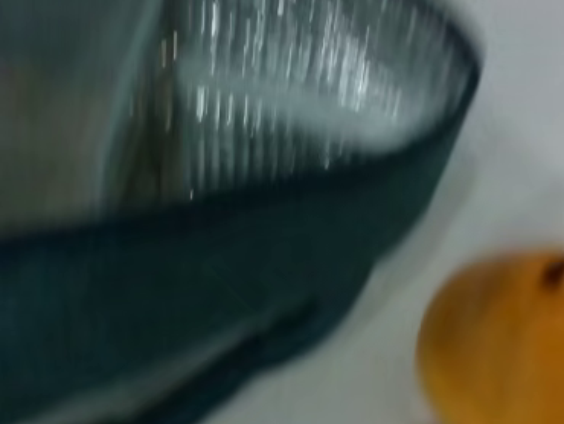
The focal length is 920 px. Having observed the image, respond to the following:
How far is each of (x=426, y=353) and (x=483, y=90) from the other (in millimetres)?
130

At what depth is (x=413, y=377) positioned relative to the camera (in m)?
0.324

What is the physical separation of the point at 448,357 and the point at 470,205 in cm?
8.6

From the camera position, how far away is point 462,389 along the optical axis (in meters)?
0.281

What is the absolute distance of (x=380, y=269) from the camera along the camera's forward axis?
0.343 meters

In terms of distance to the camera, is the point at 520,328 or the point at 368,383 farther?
the point at 368,383

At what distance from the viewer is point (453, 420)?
0.939 ft

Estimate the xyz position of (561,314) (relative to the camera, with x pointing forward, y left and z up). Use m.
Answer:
(0.253, -0.074, -0.028)

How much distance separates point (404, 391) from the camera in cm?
32.3

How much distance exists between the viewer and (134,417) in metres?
0.312

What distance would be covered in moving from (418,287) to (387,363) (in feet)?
0.104

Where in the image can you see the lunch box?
(11,101)

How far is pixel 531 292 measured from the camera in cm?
25.8

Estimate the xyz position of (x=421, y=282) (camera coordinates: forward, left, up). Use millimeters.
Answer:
(342, -51, -26)

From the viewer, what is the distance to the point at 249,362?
32.2 cm

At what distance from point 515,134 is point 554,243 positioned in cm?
4.8

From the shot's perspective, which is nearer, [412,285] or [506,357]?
[506,357]
